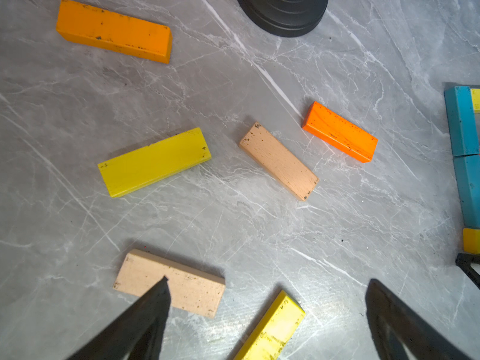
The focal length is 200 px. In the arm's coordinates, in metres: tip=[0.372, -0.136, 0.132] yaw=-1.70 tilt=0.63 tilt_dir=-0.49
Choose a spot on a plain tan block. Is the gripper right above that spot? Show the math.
Plain tan block: pixel (188, 290)
Spot straight below the gripper: (241, 242)
Error right in the image ≈ -0.048 m
Error up in the image ≈ -0.034 m
Image right, in the arm's axes = (cos(yaw), sin(yaw)) = (cos(-1.70), sin(-1.70)) = (-0.129, -0.992)
Image up, in the arm's axes = (-sin(yaw), cos(yaw)) = (0.992, -0.129)
Move = error right × image right + error up × image up = -0.048 × (-0.129, -0.992) + (-0.034) × (0.992, -0.129) = (-0.028, 0.052) m
Target = tip + move = (0.372, -0.136) + (-0.028, 0.052) = (0.344, -0.084) m
Length of the move = √((-0.028)² + 0.052²) = 0.059 m
Lined up (within 0.02 m)? 0.059 ≥ 0.02, so no
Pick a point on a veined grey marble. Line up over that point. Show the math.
Veined grey marble: pixel (393, 218)
Spot straight below the gripper: (241, 242)
Error right in the image ≈ 0.190 m
Error up in the image ≈ 0.019 m
Image right, in the arm's axes = (cos(yaw), sin(yaw)) = (cos(-1.70), sin(-1.70)) = (-0.129, -0.992)
Image up, in the arm's axes = (-sin(yaw), cos(yaw)) = (0.992, -0.129)
Move = error right × image right + error up × image up = 0.190 × (-0.129, -0.992) + 0.019 × (0.992, -0.129) = (-0.006, -0.191) m
Target = tip + move = (0.372, -0.136) + (-0.006, -0.191) = (0.366, -0.327) m
Length of the move = √((-0.006)² + (-0.191)²) = 0.191 m
Lined up before the move (within 0.02 m)? 0.191 ≥ 0.02, so no
